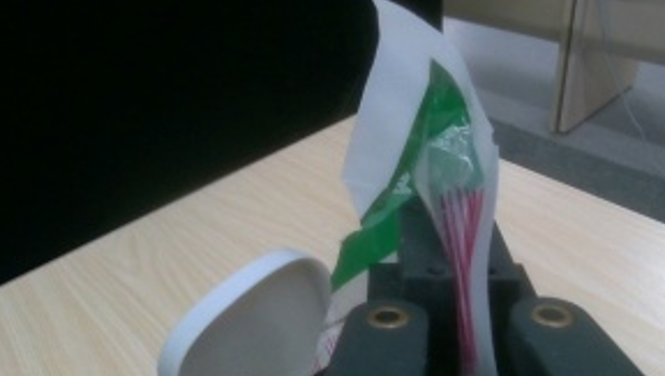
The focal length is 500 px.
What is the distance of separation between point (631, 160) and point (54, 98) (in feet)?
5.397

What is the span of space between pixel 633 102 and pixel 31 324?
84.38 inches

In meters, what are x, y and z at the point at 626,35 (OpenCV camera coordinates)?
(0.923, -0.481, 1.484)

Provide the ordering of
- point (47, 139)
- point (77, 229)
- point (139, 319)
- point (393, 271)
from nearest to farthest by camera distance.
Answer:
point (393, 271) < point (139, 319) < point (47, 139) < point (77, 229)

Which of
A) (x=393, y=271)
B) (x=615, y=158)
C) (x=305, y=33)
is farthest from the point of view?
(x=615, y=158)

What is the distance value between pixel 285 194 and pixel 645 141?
165.6 centimetres

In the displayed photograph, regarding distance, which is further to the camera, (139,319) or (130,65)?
(130,65)

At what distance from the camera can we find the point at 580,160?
1.649m

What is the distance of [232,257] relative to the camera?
0.464 m

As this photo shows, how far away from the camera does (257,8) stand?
94.6cm

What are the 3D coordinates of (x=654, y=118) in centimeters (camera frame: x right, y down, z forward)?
(124.1, -26.9, 180.5)

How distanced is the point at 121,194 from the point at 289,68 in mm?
401

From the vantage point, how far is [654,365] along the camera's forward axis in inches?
12.22

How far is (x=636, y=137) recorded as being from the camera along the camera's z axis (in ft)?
5.659

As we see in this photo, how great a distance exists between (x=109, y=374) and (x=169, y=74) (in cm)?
60.0

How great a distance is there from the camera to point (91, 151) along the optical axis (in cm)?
82.8

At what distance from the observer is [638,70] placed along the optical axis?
83.63 inches

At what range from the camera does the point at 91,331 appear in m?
0.414

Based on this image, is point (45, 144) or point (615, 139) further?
point (615, 139)

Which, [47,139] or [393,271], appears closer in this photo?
[393,271]

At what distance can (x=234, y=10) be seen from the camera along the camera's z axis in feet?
3.005

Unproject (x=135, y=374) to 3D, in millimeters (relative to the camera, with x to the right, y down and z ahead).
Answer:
(-140, 134, 373)
